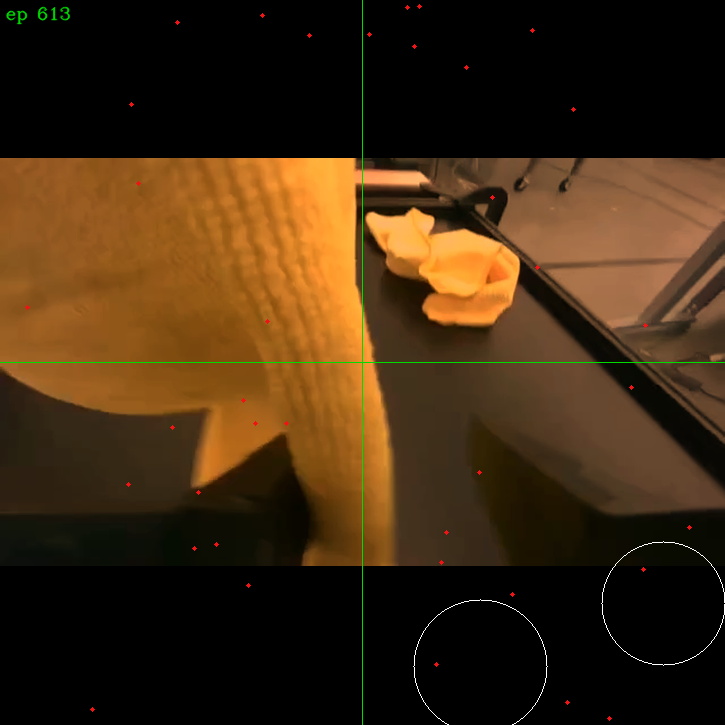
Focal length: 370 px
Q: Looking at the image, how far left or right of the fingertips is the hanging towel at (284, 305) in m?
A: left 0.025
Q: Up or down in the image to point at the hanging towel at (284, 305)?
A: up
